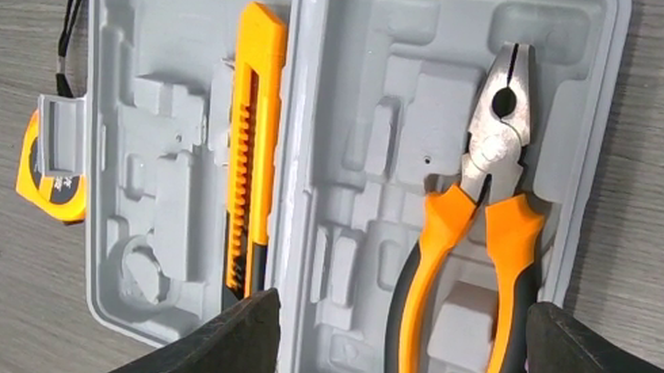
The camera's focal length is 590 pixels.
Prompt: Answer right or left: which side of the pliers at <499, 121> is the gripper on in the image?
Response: left

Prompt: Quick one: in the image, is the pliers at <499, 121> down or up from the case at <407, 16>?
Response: down

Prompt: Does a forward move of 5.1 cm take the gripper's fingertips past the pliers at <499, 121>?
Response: Nope

